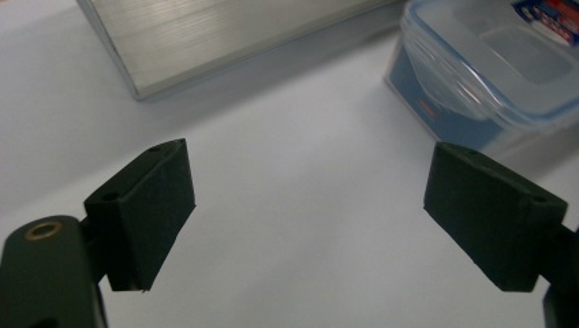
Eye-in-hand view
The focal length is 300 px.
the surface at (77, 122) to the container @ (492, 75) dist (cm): 29.8
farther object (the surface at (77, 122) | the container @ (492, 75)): surface at (77, 122)
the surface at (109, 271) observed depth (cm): 7.3
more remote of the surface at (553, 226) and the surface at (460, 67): surface at (460, 67)
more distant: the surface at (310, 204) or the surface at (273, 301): surface at (310, 204)
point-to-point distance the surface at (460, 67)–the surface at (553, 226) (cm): 15.3
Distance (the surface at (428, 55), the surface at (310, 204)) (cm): 13.5
